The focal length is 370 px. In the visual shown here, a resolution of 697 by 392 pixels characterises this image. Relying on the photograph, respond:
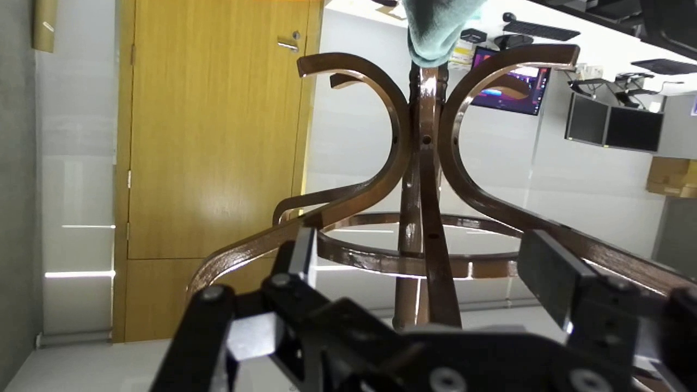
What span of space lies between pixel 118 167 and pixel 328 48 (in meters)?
1.439

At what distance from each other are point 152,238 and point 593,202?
3.758 meters

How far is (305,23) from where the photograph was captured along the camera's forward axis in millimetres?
2267

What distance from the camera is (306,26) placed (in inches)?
89.36

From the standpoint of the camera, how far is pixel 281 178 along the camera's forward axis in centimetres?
237.8

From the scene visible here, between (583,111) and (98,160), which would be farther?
(583,111)

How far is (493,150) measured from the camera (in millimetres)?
3040

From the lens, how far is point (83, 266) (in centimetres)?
214.7

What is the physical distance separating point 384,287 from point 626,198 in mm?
2685

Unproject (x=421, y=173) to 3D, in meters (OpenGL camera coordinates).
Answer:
(0.079, 0.022, -0.374)

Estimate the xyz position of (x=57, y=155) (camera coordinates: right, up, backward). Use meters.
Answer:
(-1.534, 0.216, -2.004)

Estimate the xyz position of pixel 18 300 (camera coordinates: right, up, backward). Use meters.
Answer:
(-1.610, -0.520, -1.850)

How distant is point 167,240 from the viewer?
2.206 m

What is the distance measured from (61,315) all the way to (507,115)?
336.7cm

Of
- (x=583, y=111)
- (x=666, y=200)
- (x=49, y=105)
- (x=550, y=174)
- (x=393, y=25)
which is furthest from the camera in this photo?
(x=666, y=200)

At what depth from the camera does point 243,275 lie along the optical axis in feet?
7.773

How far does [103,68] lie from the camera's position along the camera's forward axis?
2002 millimetres

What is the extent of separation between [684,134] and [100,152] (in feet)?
15.849

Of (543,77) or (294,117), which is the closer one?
(294,117)

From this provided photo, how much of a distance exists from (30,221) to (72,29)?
3.351 ft

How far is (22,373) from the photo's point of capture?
187.6 centimetres

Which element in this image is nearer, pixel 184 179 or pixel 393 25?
pixel 184 179

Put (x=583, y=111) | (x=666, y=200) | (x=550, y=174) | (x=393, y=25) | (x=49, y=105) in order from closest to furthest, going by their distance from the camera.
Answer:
(x=49, y=105) → (x=393, y=25) → (x=583, y=111) → (x=550, y=174) → (x=666, y=200)
